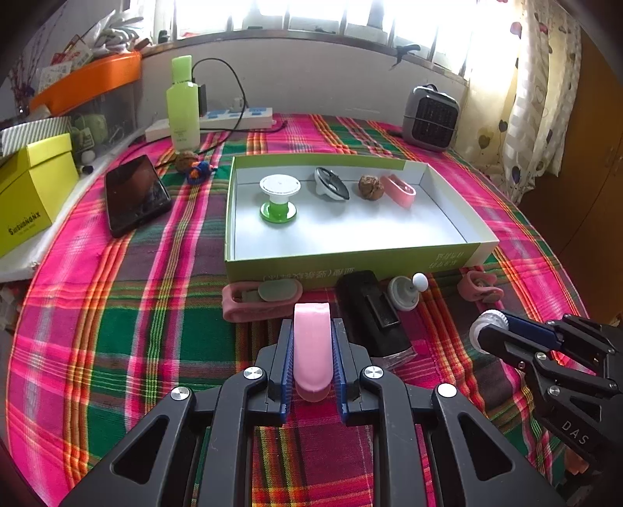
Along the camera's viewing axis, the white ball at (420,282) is 14 centimeters out.
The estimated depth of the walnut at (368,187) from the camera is 23 centimeters.
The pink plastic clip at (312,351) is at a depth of 11 centimeters.
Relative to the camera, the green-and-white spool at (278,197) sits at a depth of 19 centimeters.
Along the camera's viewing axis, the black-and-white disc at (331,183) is 23 centimeters out.
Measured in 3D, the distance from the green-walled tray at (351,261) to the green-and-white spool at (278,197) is 8 centimeters.
